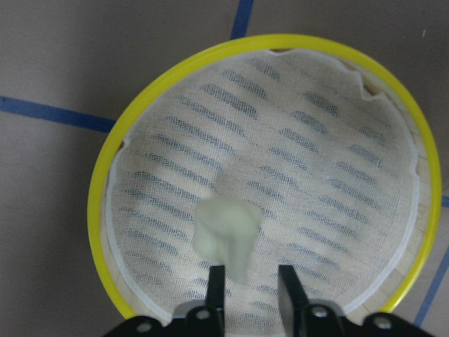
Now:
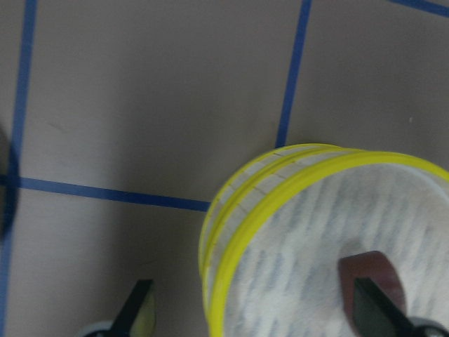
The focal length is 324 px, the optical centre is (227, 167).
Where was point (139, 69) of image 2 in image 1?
out of view
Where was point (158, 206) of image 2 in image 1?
[52, 122]
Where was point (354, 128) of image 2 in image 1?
[343, 36]
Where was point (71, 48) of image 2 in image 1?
out of view
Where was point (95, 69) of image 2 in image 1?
out of view
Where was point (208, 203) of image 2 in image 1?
hidden
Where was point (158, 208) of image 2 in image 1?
[53, 124]
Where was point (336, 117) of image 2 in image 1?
[319, 17]
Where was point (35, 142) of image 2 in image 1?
out of view
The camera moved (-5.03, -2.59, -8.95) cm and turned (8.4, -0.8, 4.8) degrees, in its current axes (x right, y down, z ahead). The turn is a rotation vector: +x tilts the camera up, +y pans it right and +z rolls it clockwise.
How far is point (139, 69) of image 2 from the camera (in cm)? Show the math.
In image 1: out of view, so can't triangulate
Estimated depth ≈ 29.9 cm
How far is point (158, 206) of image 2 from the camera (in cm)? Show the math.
In image 1: (52, 122)
Lens distortion: small
With the camera's turn undone = (52, 122) rotated by (-8.4, 0.8, -4.8) degrees = (58, 184)
Parallax in x = 58 - 158 = -100 px
Pixels from centre = 58 - 227 = -169 px
Depth = (focal length × move right - pixels from centre × move ahead) / parallax = (324 × (-5.03) - (-169) × (-8.95)) / (-100) = (-1629.72 - 1512.55) / (-100) = -3142.27 / (-100) = 31.4 cm
